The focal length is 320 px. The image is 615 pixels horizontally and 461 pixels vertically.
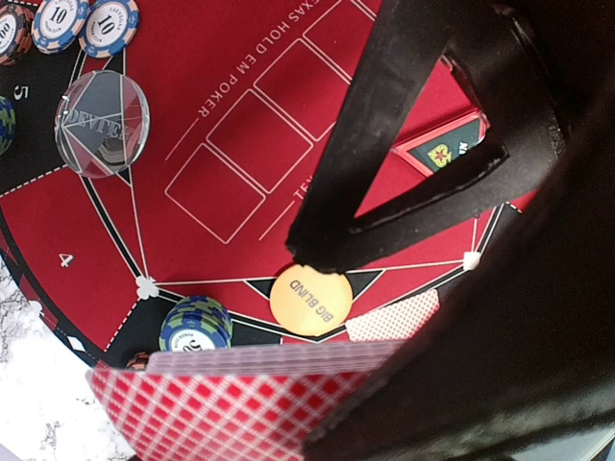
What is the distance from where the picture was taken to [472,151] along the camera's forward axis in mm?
78

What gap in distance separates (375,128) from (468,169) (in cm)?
3.0

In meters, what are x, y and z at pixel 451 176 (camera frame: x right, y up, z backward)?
(0.035, 0.016, -0.077)

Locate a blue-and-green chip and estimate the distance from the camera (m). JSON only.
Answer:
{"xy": [195, 325], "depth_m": 0.160}

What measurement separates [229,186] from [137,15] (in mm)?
113

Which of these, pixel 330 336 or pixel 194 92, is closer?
pixel 194 92

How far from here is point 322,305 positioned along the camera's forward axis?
0.621ft

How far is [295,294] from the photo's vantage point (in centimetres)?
18.6

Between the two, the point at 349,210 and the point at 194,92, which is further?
the point at 194,92

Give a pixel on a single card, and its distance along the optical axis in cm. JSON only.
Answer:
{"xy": [392, 322], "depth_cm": 20.2}

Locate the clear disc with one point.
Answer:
(102,123)

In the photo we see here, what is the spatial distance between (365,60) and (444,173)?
0.120ft

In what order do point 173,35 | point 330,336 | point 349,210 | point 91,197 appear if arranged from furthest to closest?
point 330,336 → point 91,197 → point 173,35 → point 349,210

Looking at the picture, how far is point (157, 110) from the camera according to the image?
0.15 metres

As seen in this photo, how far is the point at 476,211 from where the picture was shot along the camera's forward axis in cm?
7.7

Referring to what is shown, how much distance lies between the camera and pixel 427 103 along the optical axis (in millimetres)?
162

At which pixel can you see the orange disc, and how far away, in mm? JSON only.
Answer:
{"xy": [309, 301], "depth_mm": 188}

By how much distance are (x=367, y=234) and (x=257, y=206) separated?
105 mm

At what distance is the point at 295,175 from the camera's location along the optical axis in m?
0.17

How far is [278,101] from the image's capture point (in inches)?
6.17

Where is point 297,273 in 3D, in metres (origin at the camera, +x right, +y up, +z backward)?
(-0.009, -0.020, -0.182)
